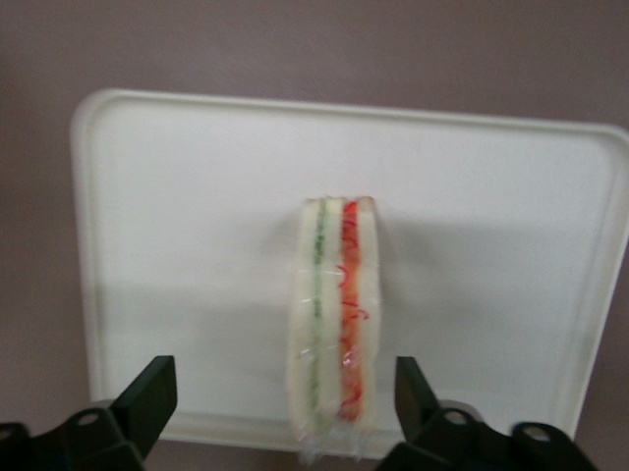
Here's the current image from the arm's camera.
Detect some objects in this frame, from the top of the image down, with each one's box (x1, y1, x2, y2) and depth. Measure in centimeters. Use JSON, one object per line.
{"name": "white plastic tray", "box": [73, 90, 629, 456], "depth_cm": 27.0}
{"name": "wrapped sandwich", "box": [287, 197, 380, 444], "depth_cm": 22.2}

